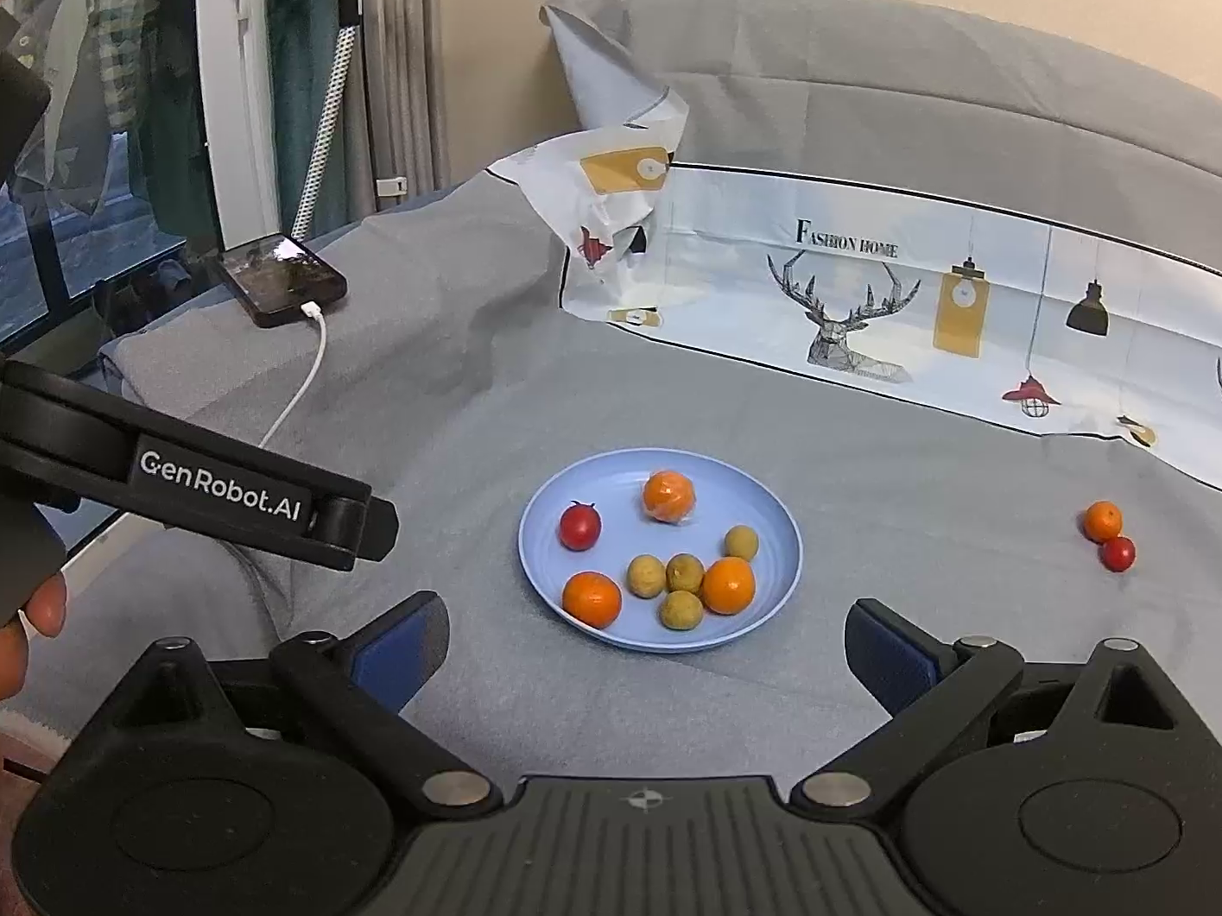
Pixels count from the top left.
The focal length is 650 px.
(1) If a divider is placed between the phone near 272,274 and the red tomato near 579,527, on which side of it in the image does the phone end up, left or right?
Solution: left
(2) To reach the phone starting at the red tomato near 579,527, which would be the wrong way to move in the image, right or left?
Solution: right
